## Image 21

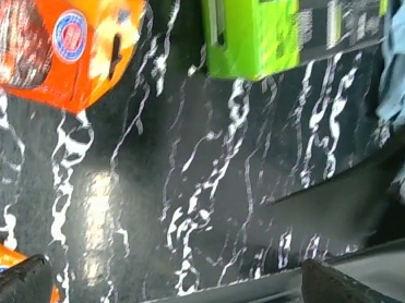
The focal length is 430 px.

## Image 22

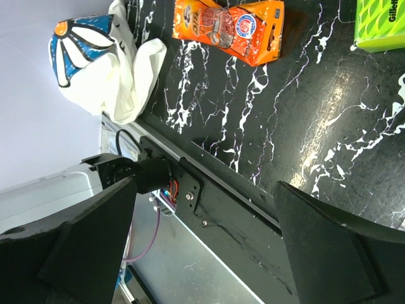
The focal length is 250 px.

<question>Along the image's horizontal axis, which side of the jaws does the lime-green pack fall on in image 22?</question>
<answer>right</answer>
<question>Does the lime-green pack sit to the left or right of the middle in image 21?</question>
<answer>right</answer>
